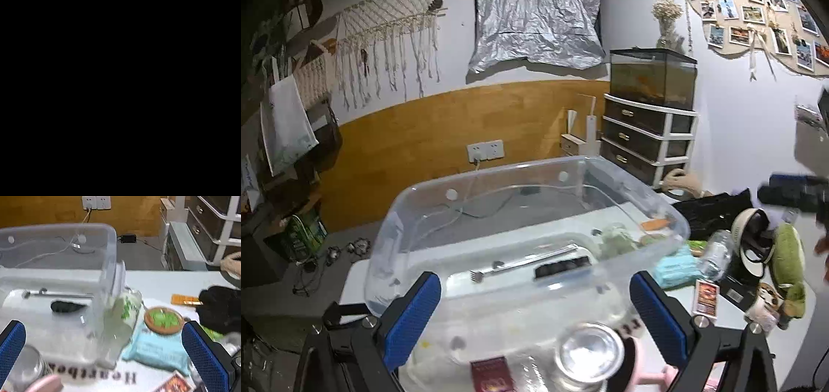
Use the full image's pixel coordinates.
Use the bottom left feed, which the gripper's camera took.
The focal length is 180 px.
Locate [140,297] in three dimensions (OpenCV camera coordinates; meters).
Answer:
(0.050, 0.009, 0.463)

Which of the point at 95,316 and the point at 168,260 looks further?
the point at 168,260

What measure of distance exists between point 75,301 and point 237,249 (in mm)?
568

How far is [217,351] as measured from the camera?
0.082m

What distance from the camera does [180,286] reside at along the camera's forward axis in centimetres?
54.4

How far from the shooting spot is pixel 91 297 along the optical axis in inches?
20.52

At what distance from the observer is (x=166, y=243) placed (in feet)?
2.958

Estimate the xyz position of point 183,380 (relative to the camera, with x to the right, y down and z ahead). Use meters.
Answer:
(0.129, 0.179, 0.335)

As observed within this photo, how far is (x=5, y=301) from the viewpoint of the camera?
0.509 m

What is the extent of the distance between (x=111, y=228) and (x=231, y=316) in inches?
14.22

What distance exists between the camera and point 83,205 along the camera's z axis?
1.002m

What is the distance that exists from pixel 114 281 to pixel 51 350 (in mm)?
240

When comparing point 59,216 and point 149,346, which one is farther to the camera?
point 59,216

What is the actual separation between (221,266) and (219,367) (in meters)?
0.589

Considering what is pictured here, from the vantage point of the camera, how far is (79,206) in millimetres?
1004

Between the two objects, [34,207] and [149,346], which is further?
[34,207]

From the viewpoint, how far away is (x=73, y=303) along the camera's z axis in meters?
0.461
